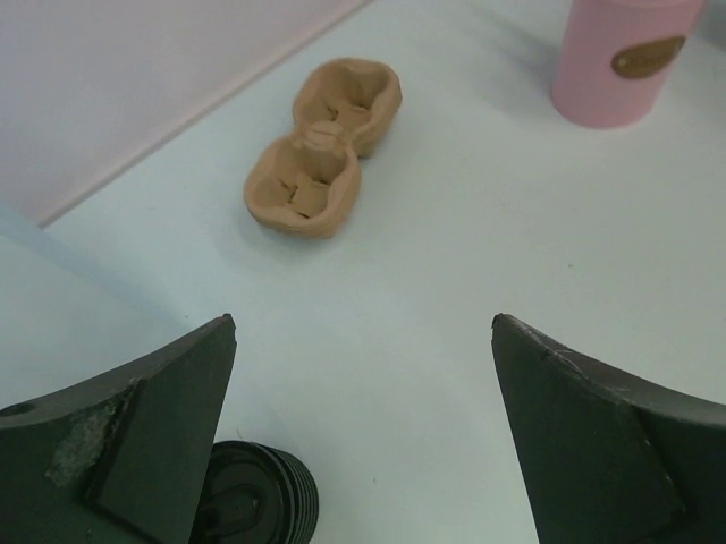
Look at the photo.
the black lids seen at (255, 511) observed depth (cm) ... 30.1
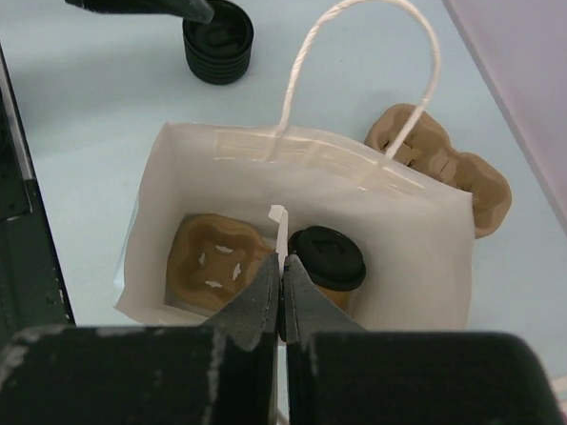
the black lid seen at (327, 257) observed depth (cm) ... 37.8
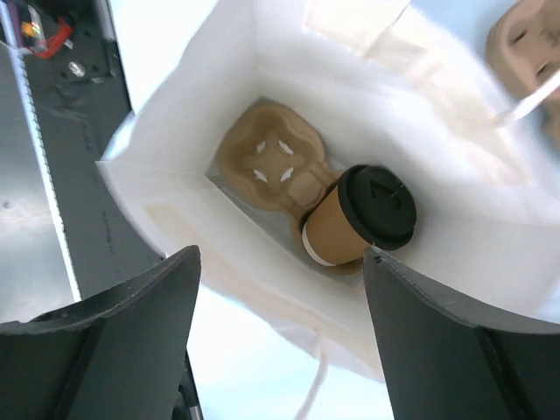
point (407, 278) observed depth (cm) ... 10.2
